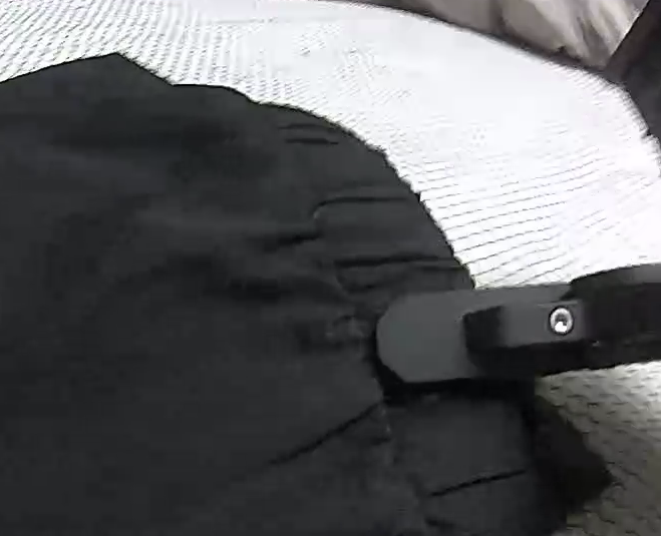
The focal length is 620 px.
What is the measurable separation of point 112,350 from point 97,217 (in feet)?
0.146

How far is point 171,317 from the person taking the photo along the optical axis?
0.154 metres

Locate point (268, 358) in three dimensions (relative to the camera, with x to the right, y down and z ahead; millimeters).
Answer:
(-15, 22, 152)

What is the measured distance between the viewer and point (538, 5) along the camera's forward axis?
2.353 ft

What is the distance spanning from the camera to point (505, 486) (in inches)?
5.89

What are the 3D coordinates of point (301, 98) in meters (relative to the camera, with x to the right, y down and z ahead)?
(-0.015, -0.113, 0.404)

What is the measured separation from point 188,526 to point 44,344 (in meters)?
0.058

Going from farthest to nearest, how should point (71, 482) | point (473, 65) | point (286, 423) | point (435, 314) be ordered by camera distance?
point (473, 65), point (435, 314), point (286, 423), point (71, 482)

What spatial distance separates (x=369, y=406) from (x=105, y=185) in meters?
0.103

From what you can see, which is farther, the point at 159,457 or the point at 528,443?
the point at 528,443

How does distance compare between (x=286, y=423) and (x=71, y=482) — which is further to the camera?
(x=286, y=423)

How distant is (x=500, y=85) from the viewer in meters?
0.587

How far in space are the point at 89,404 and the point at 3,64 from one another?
1.037 feet

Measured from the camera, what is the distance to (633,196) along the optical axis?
487 millimetres

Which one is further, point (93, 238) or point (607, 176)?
point (607, 176)

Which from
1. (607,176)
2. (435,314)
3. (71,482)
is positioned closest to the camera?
(71,482)

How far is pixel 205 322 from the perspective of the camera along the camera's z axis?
0.155m

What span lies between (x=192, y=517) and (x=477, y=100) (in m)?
0.477

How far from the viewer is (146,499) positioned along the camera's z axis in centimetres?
12.1

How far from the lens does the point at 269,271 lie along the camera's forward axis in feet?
0.544

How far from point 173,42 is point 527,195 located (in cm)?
27.4

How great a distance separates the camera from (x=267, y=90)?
1.314ft

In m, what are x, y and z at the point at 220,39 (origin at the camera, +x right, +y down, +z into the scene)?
(-0.079, -0.185, 0.467)
